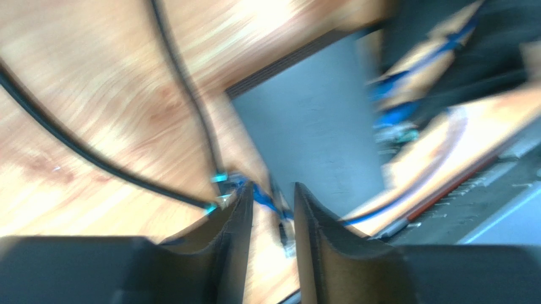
**What distance separates the switch at (x=311, y=127) from the camera?**
Roughly 203 millimetres.

**How far into the scene is pixel (x=487, y=83), counting from the camera?**
Close to 175 millimetres.

**Between the switch at (x=311, y=127) and pixel (x=176, y=127), what's the distance?**
99 millimetres

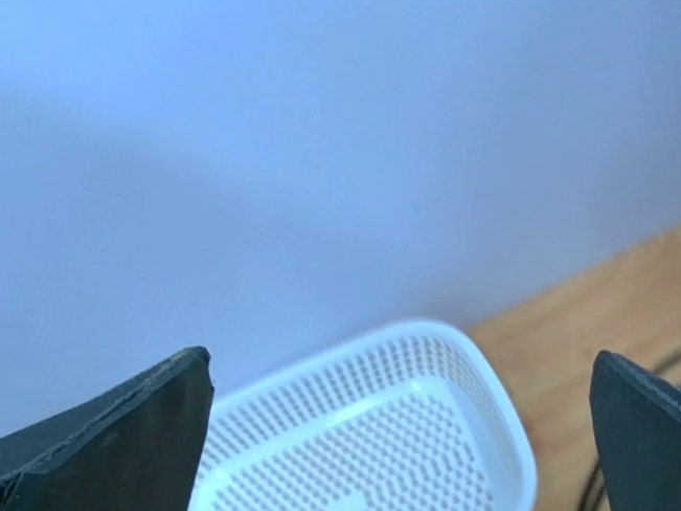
**What distance separates pixel (x=492, y=73) from the camera?**
Roughly 517 millimetres.

**How far into the scene is the white perforated basket at (x=352, y=498), counting from the camera?**
Close to 618 millimetres.

**Between pixel (x=358, y=347) and the white perforated basket at (x=352, y=498), what's the distance?**
140 millimetres

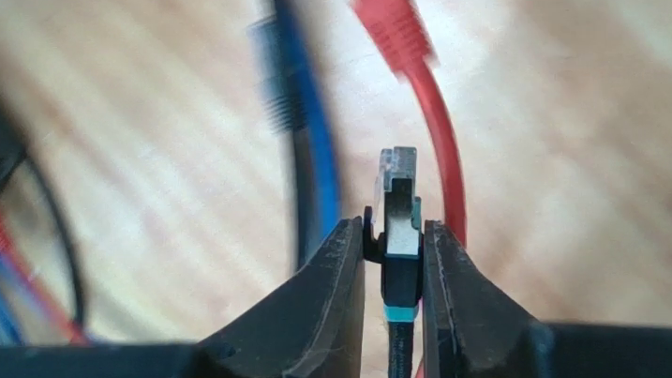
**What distance separates the black plug at (x=400, y=198) from the camera?**
Roughly 140 millimetres.

**How far into the scene is pixel (x=398, y=255), counting from the camera?**
Close to 135 millimetres.

**Between the black plug at (x=400, y=198) and pixel (x=605, y=223), what's the distance?**
90 millimetres

